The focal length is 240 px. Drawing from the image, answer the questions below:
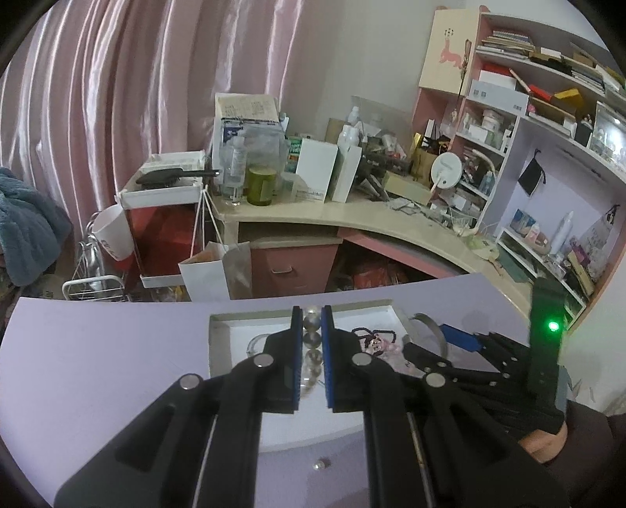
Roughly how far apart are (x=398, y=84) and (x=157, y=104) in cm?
103.5

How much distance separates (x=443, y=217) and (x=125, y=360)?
3.493 ft

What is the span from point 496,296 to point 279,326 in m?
0.587

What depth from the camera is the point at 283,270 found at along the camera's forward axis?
30.32 inches

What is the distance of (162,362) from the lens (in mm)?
241

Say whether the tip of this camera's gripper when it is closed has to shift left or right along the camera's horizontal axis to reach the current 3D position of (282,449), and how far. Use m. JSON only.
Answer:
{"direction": "left", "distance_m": 0.032}

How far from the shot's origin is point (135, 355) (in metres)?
0.233

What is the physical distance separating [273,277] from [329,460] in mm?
619

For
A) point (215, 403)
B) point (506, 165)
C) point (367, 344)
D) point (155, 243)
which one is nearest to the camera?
point (215, 403)

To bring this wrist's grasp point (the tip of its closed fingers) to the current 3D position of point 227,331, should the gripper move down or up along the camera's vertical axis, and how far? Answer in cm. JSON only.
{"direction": "down", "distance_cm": 7.0}

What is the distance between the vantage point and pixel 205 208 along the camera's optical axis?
51.3cm

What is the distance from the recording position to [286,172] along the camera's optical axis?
674mm

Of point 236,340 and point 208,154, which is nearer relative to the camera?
point 236,340

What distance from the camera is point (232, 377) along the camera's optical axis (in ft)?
0.213

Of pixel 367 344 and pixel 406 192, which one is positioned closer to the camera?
pixel 367 344

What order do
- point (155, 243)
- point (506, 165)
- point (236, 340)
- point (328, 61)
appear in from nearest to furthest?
point (236, 340)
point (155, 243)
point (506, 165)
point (328, 61)

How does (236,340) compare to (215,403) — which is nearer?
(215,403)

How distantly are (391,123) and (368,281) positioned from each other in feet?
2.479

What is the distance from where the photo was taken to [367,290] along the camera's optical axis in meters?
0.440

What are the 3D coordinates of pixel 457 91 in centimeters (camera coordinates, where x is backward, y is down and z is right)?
(-72.6, -72.1, 63.9)

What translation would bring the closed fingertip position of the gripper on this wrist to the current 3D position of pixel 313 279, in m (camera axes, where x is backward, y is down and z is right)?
(-0.726, 0.053, 0.004)

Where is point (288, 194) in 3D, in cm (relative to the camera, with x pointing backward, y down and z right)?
(-69.8, -18.3, -6.9)

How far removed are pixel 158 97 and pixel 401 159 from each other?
1032mm

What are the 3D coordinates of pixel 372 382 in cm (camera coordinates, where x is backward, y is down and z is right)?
(-6.3, 3.8, 1.8)

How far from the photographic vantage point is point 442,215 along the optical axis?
886 mm

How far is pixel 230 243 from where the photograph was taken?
1.986ft

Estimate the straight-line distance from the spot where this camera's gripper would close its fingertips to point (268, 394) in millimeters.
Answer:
68
